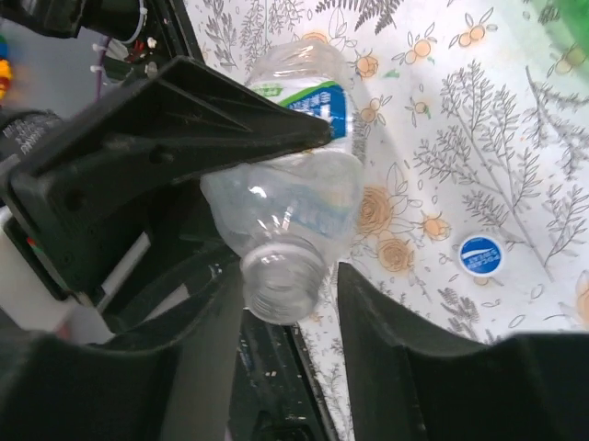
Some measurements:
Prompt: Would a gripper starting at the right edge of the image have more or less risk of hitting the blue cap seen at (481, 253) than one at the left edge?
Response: more

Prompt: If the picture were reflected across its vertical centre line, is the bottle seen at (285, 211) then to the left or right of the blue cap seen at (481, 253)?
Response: right

